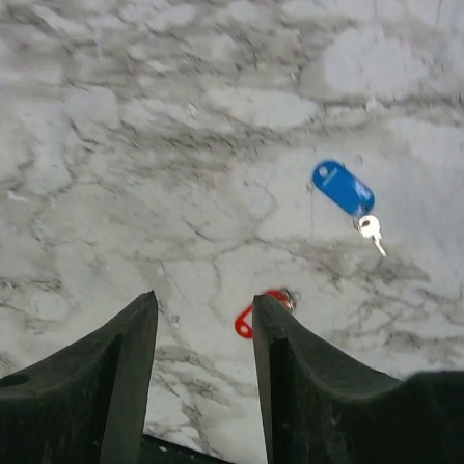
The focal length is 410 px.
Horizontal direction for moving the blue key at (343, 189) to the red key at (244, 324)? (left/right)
left
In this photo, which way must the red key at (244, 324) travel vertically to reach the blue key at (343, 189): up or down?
up
